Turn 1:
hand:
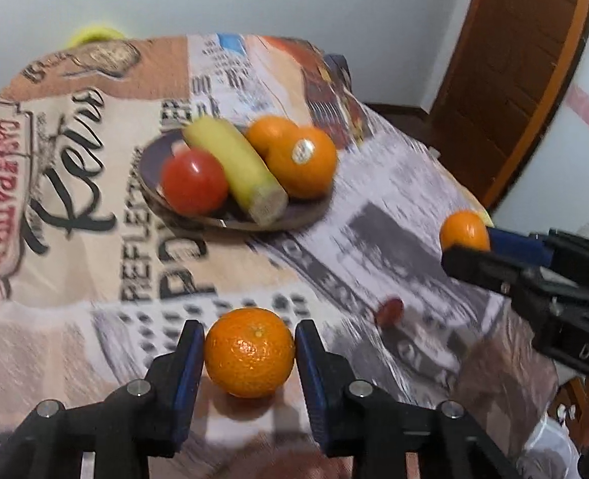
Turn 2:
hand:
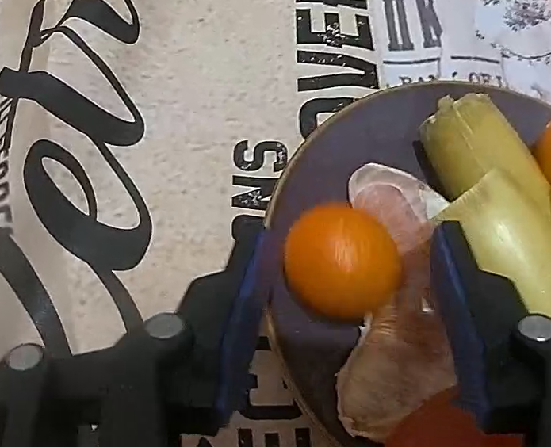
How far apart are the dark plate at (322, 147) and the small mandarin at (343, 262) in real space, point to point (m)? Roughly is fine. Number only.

0.06

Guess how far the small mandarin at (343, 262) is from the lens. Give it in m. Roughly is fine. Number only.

0.14

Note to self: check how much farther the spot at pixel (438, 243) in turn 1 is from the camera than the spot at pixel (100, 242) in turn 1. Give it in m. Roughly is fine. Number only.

0.10

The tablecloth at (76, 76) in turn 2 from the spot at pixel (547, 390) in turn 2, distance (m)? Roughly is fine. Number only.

0.20

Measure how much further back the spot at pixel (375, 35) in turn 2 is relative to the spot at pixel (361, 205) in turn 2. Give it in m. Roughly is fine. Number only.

0.06

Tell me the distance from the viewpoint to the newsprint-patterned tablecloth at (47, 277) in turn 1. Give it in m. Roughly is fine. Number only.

0.18

